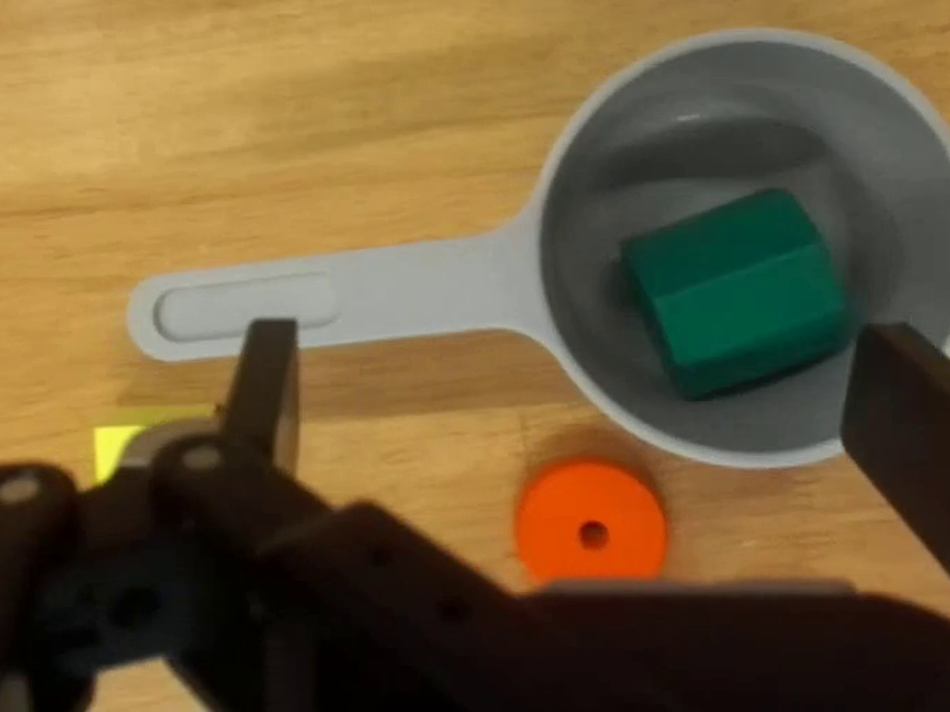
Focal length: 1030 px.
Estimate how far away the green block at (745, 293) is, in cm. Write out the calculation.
Real size ≈ 4.1 cm
Edges: (651, 329), (834, 261)
Size in the image = √((834 - 651)² + (329 - 261)²) = 195 px
Depth = focal length × real size / size in the image = 1030 × 4.1 / 195 = 21.7 cm
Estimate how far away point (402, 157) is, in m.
0.27
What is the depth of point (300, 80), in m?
0.27
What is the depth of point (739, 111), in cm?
24.5
